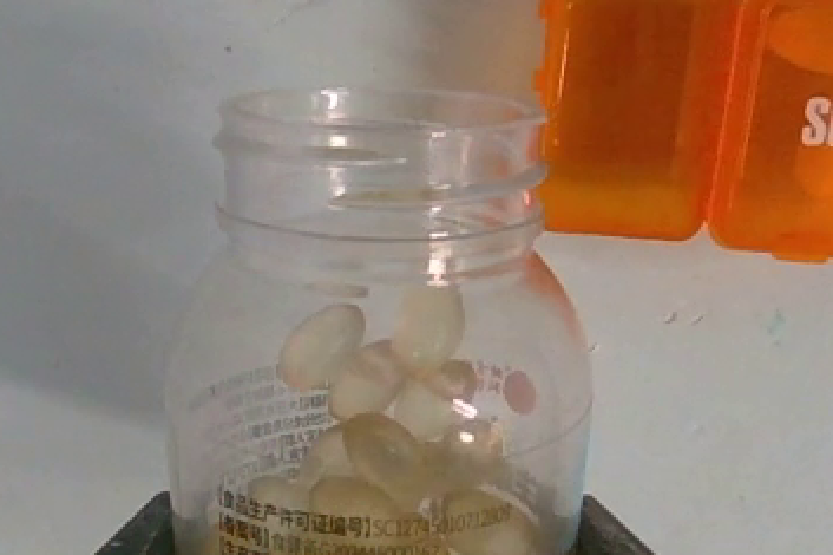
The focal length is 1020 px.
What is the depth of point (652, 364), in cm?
18.8
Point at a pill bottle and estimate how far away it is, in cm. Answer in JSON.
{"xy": [376, 381], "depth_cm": 10.3}
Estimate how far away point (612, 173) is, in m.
0.158
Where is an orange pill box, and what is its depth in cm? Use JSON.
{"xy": [730, 102], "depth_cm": 15.0}
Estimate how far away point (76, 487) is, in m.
0.216
